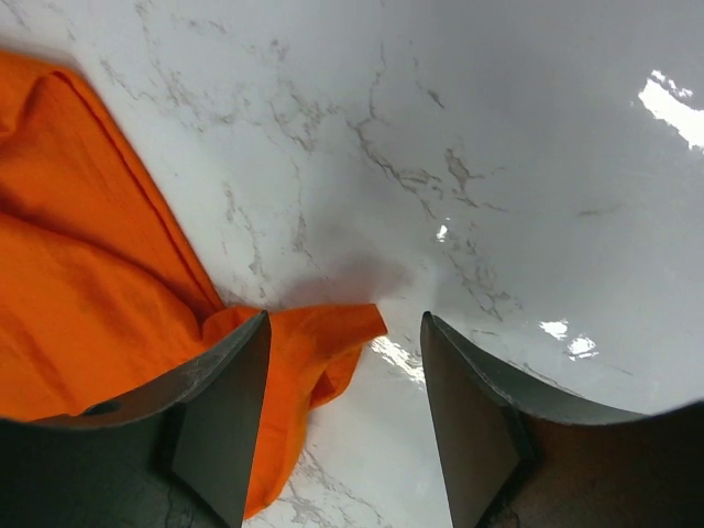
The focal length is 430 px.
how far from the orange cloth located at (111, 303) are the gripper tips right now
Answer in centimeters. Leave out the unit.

14.8

